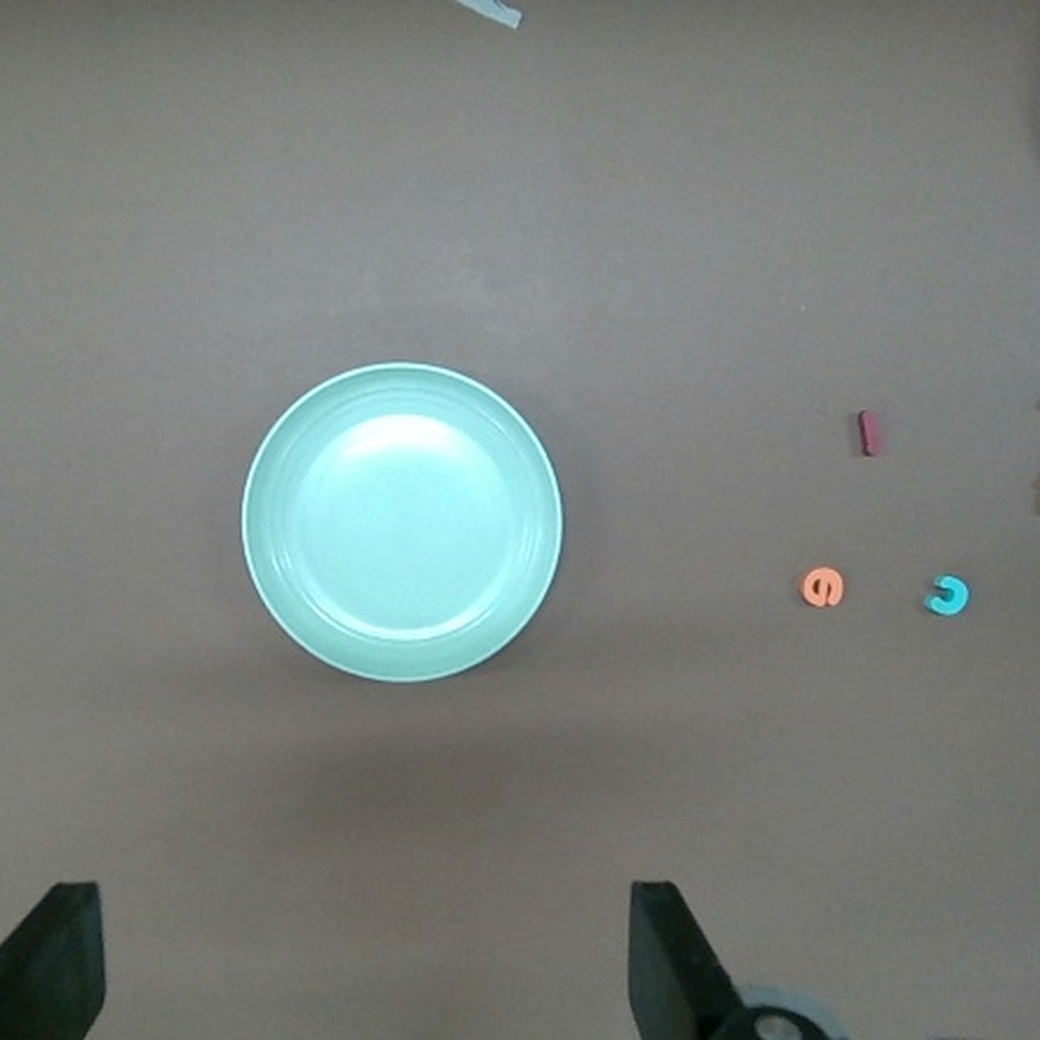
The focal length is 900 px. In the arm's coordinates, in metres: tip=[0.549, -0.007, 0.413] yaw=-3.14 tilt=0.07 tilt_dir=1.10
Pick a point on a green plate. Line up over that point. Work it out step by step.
Green plate: at (402, 524)
Going straight down, the gripper lands at: (431, 560)
Offset right in the picture ≈ -0.018 m
Offset up in the picture ≈ 0.023 m
Picture right, in the arm's axes = (cos(yaw), sin(yaw)) = (cos(-3.14), sin(-3.14)) = (-1.000, -0.002)
Picture up, in the arm's axes = (-sin(yaw), cos(yaw)) = (0.002, -1.000)
Move = offset right × picture right + offset up × picture up = -0.018 × (-1.000, -0.002) + 0.023 × (0.002, -1.000) = (0.018, -0.023) m
Goal = tip + move = (0.549, -0.007) + (0.018, -0.023) = (0.567, -0.030) m
Distance to move = √(0.018² + (-0.023)²) = 0.029 m
Lined up before the move (within 0.02 m)? 0.029 ≥ 0.02, so no
